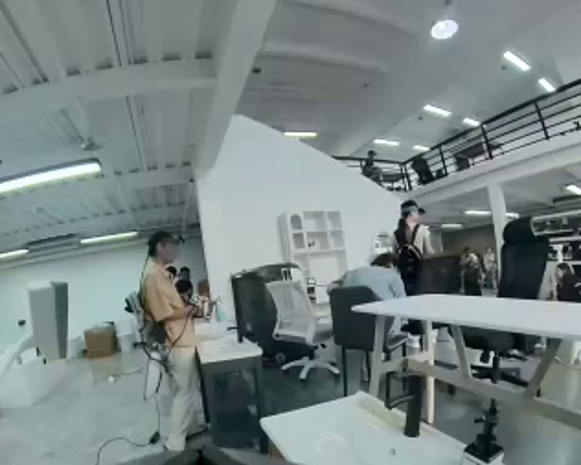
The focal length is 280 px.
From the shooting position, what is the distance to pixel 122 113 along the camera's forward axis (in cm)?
215.5

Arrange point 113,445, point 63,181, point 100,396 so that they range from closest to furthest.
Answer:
point 113,445, point 100,396, point 63,181

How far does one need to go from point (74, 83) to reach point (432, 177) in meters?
7.647

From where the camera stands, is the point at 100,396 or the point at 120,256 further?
the point at 120,256

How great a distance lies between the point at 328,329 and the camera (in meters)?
2.225

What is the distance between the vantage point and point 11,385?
1.936 metres

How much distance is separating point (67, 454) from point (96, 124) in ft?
9.669

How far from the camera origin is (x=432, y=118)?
8.003 m

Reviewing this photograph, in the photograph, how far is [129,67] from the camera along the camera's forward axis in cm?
170.1

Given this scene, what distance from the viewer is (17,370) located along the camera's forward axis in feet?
6.674

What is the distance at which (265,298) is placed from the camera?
9.116ft

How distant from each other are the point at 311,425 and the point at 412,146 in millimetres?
9232

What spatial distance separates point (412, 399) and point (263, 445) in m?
1.405

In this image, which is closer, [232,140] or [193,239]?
[232,140]

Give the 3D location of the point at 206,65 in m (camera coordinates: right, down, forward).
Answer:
(-0.523, -1.242, 1.930)

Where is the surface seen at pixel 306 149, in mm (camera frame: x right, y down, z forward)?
(286, -1389, 4933)

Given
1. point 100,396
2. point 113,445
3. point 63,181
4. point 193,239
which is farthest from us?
point 193,239

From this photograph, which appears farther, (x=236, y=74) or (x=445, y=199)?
(x=445, y=199)

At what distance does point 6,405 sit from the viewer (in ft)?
5.929

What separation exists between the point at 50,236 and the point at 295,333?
4891mm

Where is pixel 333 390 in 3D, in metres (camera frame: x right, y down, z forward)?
(0.393, 1.178, 1.960)

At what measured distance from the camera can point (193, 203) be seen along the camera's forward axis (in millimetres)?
4679

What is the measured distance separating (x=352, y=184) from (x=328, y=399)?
156.79 inches
